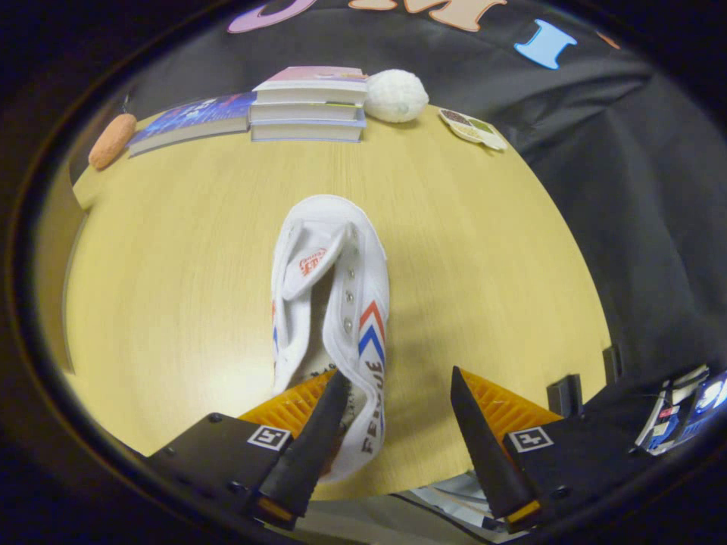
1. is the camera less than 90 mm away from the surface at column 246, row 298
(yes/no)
no
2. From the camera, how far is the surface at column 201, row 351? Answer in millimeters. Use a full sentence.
The surface at column 201, row 351 appears at a camera distance of 167 mm.
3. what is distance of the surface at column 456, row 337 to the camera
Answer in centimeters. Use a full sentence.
The distance from the camera to the surface at column 456, row 337 is 21 cm.
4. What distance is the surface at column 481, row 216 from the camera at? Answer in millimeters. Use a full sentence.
The z-distance from the camera to the surface at column 481, row 216 is 319 mm.
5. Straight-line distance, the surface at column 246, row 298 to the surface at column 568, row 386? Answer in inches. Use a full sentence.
The direct distance between the surface at column 246, row 298 and the surface at column 568, row 386 works out to 14 in.
